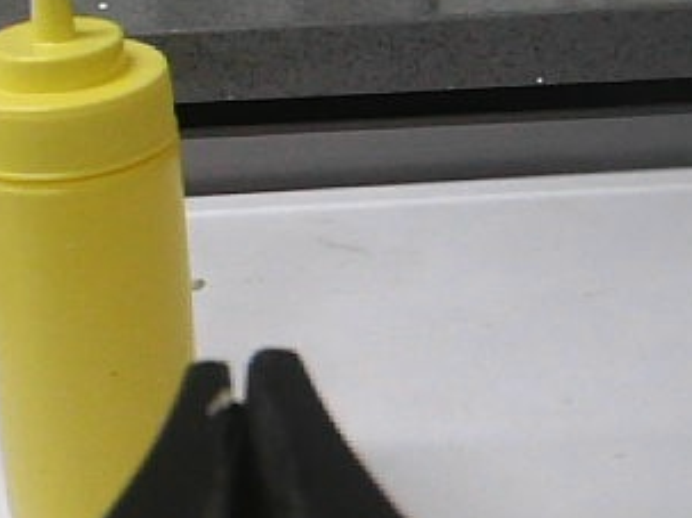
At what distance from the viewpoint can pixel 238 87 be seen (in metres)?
0.565

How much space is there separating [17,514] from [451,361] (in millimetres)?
190

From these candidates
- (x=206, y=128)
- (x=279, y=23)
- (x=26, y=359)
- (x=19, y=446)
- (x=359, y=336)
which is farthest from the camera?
(x=206, y=128)

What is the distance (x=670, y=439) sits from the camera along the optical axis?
429 millimetres

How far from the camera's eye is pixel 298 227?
0.571m

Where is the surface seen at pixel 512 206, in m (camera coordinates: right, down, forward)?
(0.085, -0.027, 0.588)

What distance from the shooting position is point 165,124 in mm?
301

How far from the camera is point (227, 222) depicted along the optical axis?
0.573 metres

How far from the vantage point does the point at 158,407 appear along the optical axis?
33.0 cm

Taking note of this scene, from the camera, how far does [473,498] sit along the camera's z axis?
40.0cm

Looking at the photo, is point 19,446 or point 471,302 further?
point 471,302

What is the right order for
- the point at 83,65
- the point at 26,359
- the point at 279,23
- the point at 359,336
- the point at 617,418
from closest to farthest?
the point at 83,65, the point at 26,359, the point at 617,418, the point at 359,336, the point at 279,23

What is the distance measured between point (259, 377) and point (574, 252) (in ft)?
1.492

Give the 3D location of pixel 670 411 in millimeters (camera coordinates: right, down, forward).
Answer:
(119, 55, 442)

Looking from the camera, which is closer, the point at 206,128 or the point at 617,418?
the point at 617,418

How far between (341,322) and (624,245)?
0.496 ft

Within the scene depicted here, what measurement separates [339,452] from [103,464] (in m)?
0.248

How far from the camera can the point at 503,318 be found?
0.498 m

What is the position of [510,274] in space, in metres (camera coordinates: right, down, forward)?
(0.075, 0.007, 0.529)

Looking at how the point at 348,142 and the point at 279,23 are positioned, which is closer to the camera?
the point at 279,23

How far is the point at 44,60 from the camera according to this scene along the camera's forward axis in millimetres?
278

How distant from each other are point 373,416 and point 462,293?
0.322ft
